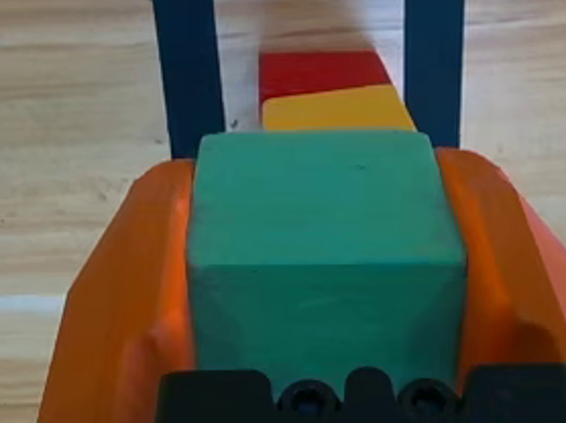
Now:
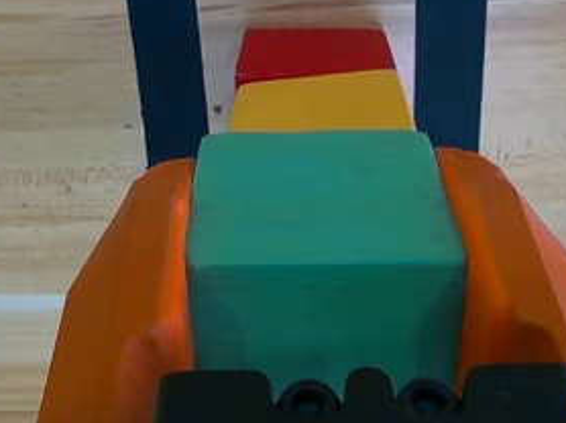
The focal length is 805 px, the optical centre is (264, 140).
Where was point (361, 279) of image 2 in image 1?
moved
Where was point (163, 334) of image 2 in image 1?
on the gripper
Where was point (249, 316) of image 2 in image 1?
moved
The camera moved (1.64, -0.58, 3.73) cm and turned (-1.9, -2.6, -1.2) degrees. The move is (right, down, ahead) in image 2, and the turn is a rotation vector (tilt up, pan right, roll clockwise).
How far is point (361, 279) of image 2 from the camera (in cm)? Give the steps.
Match in image 1: it moved, so can't triangulate
Depth ≈ 11.4 cm
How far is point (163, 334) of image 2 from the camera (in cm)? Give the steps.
Match in image 1: it moves with the camera, so can't triangulate
Depth ≈ 9.9 cm
